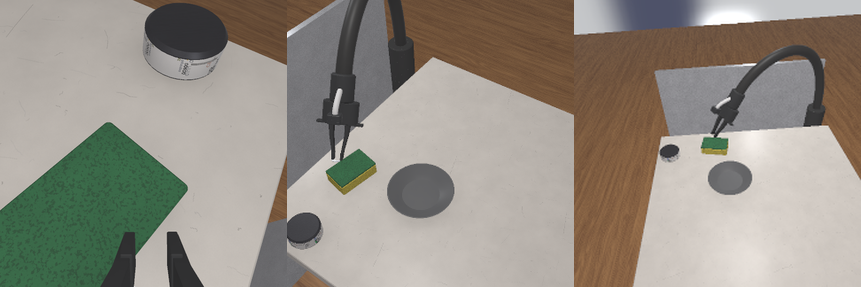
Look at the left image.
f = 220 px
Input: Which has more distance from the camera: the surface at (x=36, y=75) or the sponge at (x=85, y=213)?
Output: the surface at (x=36, y=75)
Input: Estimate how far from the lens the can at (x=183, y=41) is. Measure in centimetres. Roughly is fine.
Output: approx. 21 centimetres
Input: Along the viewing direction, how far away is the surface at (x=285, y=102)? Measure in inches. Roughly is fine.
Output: approx. 9 inches
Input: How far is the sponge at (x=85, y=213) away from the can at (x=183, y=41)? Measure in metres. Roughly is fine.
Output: approx. 0.17 metres
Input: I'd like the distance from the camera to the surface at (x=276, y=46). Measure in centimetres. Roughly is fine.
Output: approx. 150 centimetres
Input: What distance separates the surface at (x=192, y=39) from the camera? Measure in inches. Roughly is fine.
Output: approx. 8 inches
